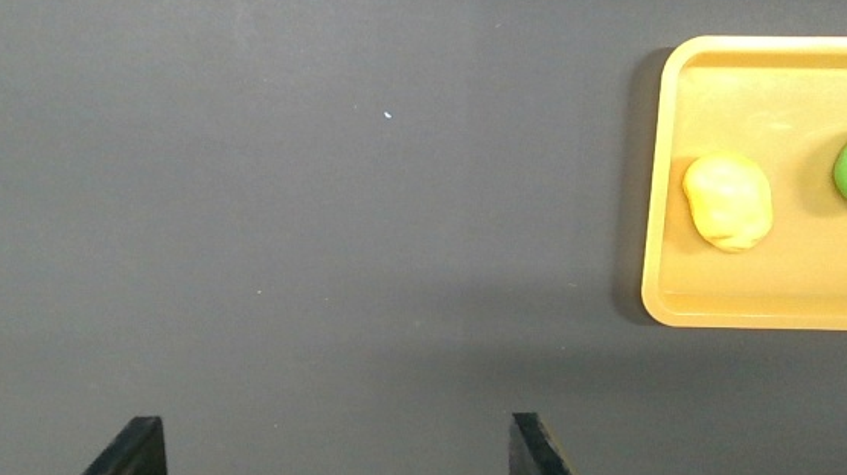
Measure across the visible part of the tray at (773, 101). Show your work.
Physical span ≈ 26.3 cm
Edge pixels: (751, 37), (751, 326)
Apparent span = 326 − 37 = 289 px
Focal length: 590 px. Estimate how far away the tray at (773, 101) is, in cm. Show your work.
Depth = focal length × physical span / apparent span = 590 × 26.3 / 289 = 53.7 cm
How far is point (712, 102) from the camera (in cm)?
54.0
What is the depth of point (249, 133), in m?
0.566
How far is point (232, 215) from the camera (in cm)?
58.0
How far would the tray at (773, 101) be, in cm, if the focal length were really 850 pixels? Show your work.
Depth = focal length × physical span / apparent span = 850 × 26.3 / 289 = 77.4 cm
